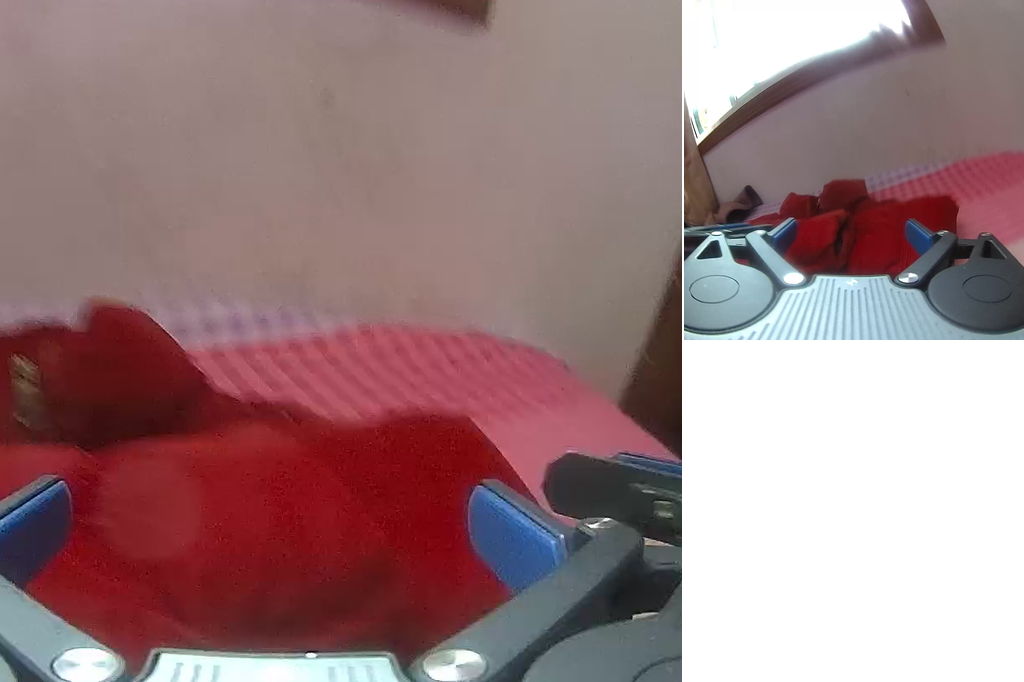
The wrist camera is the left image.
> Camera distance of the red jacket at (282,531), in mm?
237 millimeters
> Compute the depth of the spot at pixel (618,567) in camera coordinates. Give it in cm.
8.2 centimeters
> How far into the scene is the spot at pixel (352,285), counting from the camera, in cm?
61.7 centimeters
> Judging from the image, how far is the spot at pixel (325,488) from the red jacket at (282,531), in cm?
3.5 centimeters
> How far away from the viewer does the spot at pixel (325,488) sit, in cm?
26.7 centimeters
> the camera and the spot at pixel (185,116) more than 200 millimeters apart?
yep
